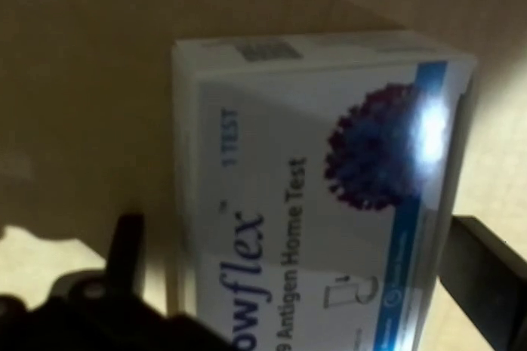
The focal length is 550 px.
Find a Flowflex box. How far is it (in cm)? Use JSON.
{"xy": [320, 117], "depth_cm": 12.8}
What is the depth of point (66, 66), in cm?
13.3
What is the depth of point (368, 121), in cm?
13.1
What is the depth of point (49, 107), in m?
0.14
